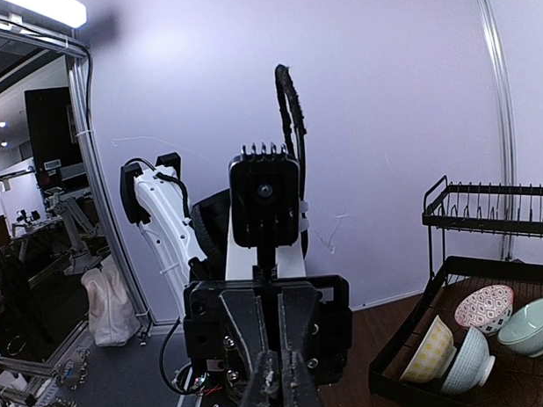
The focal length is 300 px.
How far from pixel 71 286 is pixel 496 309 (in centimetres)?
392.3

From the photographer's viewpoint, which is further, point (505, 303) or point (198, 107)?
point (198, 107)

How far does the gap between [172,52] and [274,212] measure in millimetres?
571

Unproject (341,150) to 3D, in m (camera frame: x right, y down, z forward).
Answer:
(0.149, -0.113, 0.622)

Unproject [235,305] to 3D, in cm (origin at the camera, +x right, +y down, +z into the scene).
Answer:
(-1.8, 5.0, 14.1)

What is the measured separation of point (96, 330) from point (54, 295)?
3.108 metres

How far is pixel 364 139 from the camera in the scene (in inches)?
24.19

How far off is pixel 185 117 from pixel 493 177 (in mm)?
769

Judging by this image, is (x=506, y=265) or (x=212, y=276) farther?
(x=506, y=265)

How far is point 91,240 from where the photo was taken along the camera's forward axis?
113.6 centimetres

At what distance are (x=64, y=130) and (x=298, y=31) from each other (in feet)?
2.119

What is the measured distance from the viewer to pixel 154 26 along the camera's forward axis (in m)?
0.548

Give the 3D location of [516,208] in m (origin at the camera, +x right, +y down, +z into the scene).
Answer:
(0.637, 0.014, 0.597)

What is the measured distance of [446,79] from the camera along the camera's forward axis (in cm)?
57.3

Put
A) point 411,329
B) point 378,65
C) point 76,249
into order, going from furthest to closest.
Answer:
point 76,249 > point 378,65 > point 411,329

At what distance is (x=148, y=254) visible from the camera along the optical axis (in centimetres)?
68.0

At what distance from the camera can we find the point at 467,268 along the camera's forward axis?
23.12 inches

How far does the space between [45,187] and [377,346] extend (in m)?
4.459

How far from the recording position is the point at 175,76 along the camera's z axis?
58.0 cm

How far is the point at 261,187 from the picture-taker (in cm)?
14.8

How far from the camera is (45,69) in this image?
2.814 meters

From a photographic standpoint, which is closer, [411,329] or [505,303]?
[505,303]

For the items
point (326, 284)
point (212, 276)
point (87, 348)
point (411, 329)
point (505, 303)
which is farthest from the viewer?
point (87, 348)
